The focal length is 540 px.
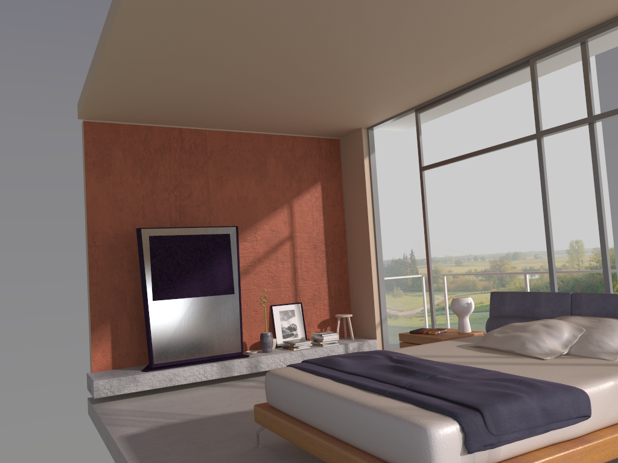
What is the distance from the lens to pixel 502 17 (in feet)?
13.8

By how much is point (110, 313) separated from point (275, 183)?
2.69 meters

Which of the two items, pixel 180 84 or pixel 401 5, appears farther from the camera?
pixel 180 84

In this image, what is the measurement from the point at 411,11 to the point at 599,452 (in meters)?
3.15

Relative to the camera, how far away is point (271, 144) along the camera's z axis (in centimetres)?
732

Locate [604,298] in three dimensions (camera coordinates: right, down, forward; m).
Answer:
(2.23, 0.50, 4.05)

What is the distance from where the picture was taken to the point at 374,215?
7297 millimetres

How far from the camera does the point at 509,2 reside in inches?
156

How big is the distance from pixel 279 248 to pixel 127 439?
3422 millimetres

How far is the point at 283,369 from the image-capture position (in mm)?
3872

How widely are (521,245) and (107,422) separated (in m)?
21.1

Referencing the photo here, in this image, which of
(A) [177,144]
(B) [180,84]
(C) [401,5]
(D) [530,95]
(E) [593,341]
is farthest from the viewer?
(D) [530,95]

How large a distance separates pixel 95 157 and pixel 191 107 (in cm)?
130

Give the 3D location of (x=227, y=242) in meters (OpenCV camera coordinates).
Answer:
(-0.99, 0.13, 6.47)

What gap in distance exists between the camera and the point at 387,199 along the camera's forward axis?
24090mm

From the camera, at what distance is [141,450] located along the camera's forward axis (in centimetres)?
402

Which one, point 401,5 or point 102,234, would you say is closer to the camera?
point 401,5

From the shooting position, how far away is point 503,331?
164 inches

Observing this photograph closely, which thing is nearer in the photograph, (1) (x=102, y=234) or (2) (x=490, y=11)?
(2) (x=490, y=11)

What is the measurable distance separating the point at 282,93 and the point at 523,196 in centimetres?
1973

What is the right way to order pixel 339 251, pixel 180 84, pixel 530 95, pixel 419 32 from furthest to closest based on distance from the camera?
pixel 530 95 > pixel 339 251 > pixel 180 84 > pixel 419 32

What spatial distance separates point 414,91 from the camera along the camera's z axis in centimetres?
591

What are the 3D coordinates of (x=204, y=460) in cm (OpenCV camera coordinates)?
(-72, 159, 371)
